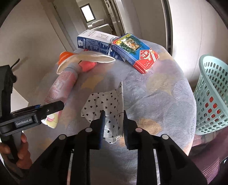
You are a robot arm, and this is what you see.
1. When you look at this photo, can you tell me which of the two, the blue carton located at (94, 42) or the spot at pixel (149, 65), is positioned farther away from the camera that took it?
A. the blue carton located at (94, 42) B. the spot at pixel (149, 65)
A
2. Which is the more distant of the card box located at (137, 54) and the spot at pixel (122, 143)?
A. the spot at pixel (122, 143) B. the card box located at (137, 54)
B
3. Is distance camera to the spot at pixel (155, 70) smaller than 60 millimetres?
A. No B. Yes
A
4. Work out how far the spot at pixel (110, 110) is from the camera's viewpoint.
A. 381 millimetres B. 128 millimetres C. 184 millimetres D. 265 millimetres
B
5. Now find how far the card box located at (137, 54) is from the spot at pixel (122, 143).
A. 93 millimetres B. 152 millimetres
B
